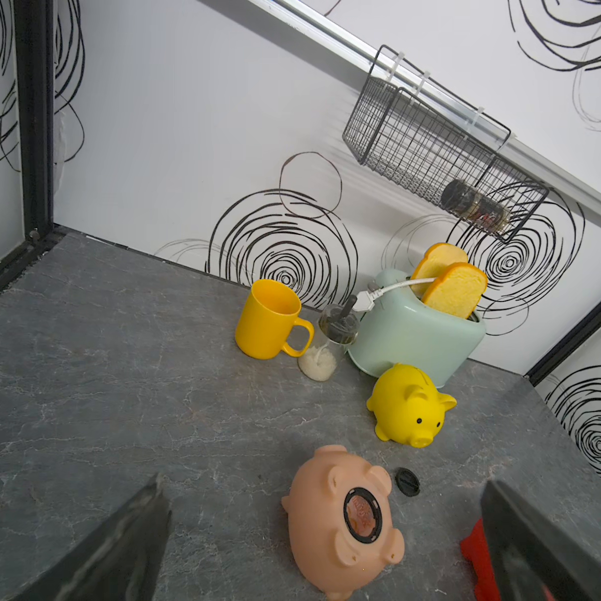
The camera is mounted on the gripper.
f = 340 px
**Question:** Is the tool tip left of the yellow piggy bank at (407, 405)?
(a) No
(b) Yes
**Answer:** (b)

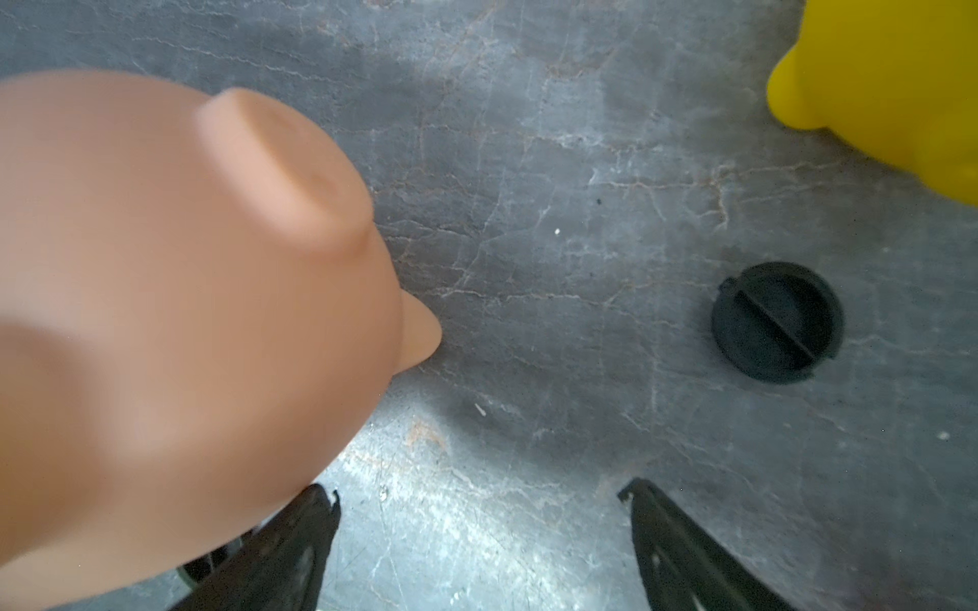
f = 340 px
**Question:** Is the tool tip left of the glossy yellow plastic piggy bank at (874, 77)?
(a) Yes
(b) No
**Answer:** (a)

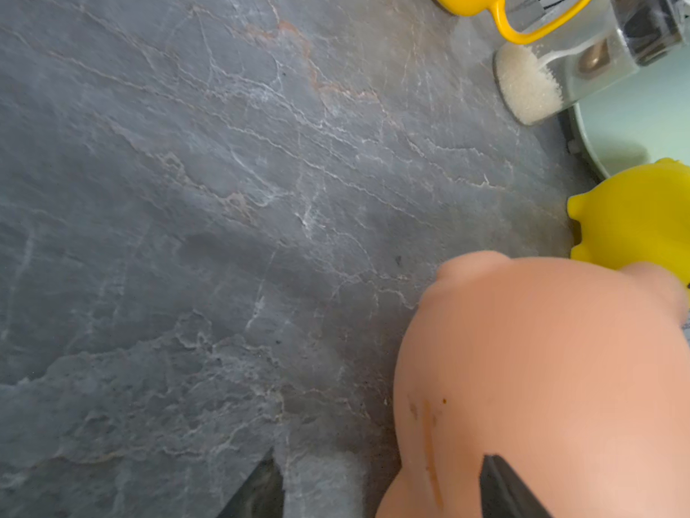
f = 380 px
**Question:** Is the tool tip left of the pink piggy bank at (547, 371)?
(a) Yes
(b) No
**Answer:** (a)

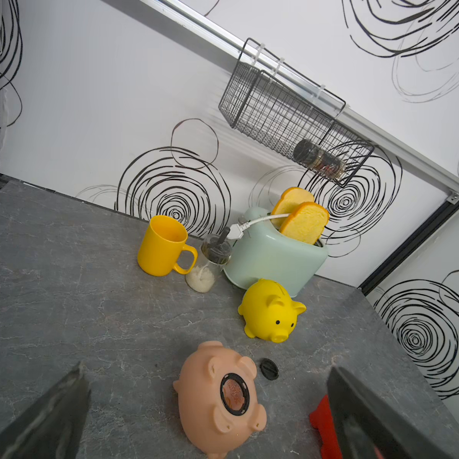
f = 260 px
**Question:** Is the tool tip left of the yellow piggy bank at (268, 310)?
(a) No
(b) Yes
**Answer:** (b)

